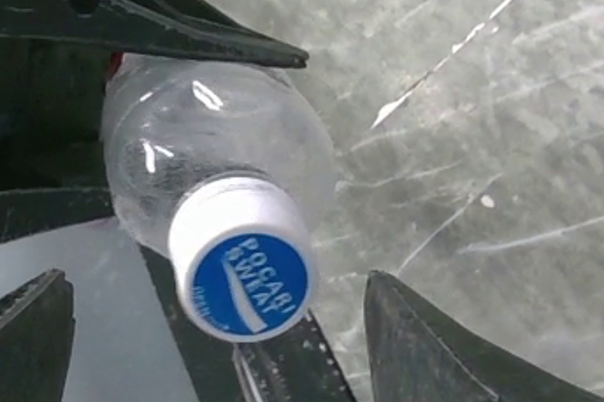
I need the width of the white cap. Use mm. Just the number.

27

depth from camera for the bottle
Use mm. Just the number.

171

